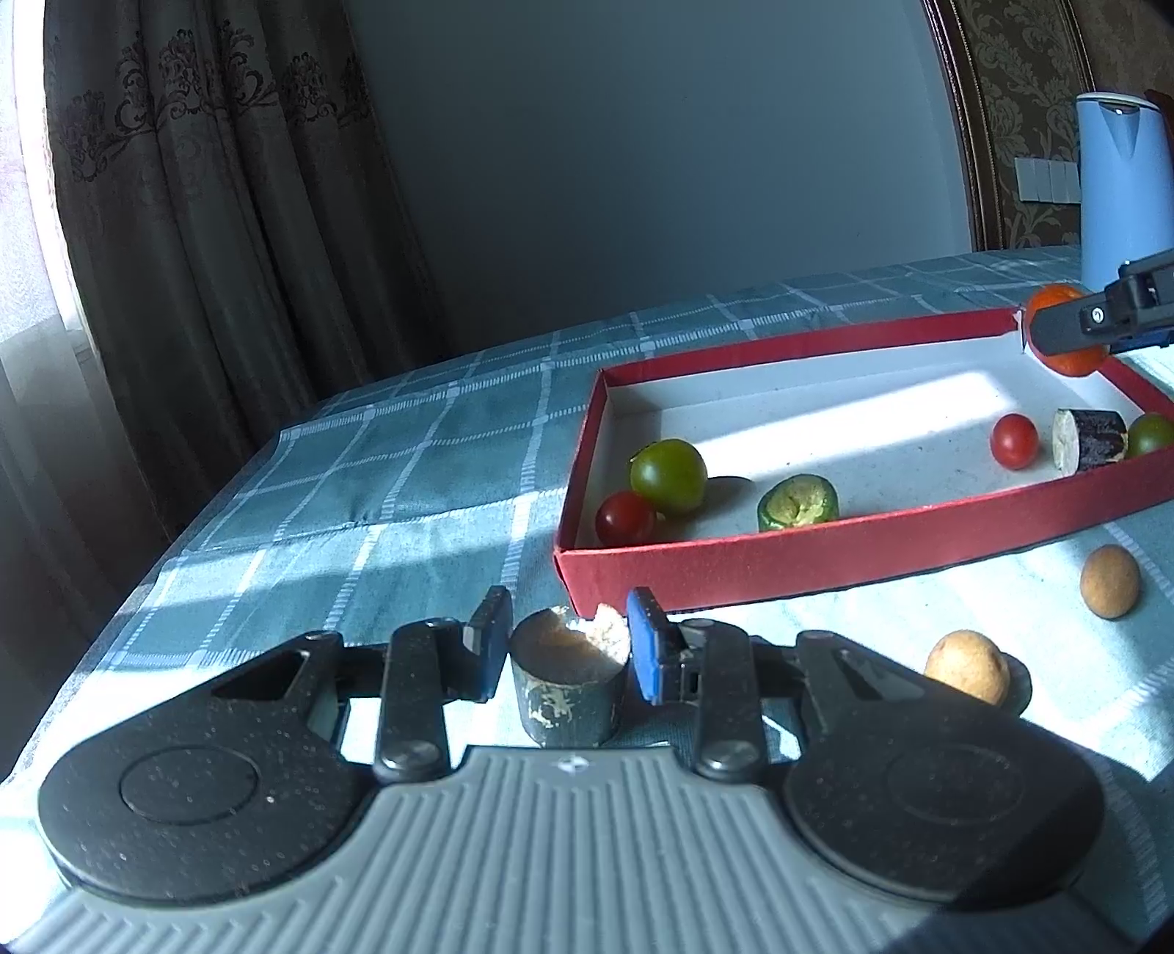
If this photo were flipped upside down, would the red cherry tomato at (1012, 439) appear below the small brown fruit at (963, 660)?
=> Yes
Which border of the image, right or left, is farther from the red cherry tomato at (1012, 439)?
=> Left
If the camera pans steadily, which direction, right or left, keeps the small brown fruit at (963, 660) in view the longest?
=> Right
